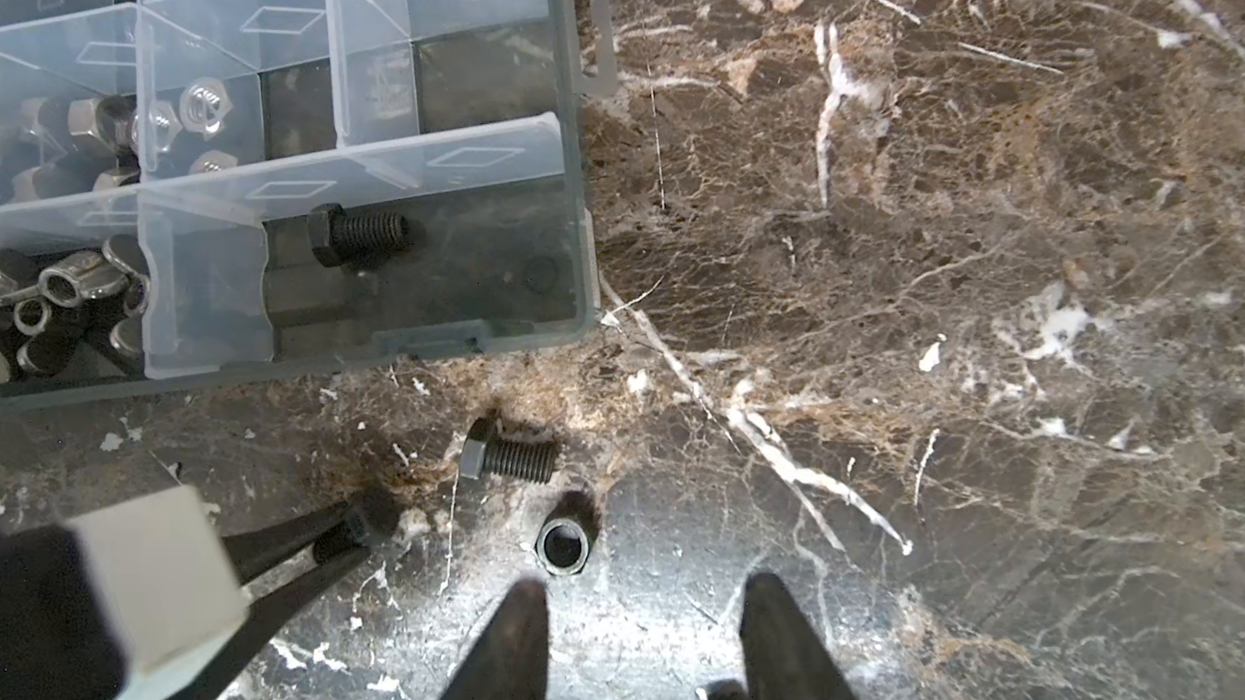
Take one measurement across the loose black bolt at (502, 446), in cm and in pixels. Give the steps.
Real size ≈ 3.7 cm
Endpoints: (465, 443), (559, 451)
Apparent size = sqrt((559 - 465)^2 + (451 - 443)^2) = 94 px
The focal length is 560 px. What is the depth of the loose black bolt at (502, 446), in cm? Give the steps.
Depth = focal length * real size / apparent size = 560 * 3.7 / 94 = 22.0 cm
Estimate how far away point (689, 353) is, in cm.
22.5
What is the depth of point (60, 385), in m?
0.21
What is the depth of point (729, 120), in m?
0.23
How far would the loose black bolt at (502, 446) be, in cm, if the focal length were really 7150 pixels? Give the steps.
Depth = focal length * real size / apparent size = 7150 * 3.7 / 94 = 281.4 cm
